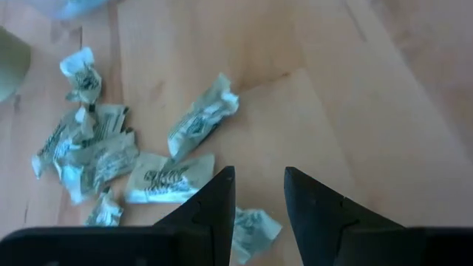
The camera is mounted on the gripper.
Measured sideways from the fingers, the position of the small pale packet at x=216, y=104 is 2.3 cm left.
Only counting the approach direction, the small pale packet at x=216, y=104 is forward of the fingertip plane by 4.0 cm.
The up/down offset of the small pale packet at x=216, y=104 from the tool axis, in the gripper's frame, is 2.4 cm up.
